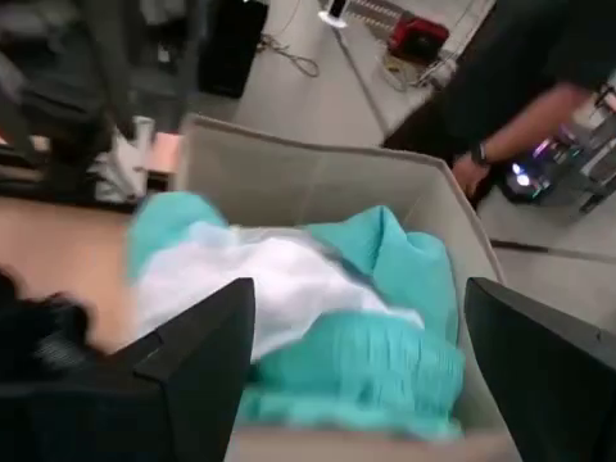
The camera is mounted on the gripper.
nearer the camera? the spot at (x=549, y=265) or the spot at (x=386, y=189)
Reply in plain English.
The closer one is the spot at (x=386, y=189).

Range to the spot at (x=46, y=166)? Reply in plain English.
That's 0.49 metres.

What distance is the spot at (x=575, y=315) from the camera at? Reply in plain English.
It's about 2.12 metres away.

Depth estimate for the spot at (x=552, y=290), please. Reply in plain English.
The spot at (x=552, y=290) sits about 2.20 metres away.

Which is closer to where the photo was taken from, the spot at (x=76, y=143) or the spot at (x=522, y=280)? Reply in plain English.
The closer one is the spot at (x=76, y=143).

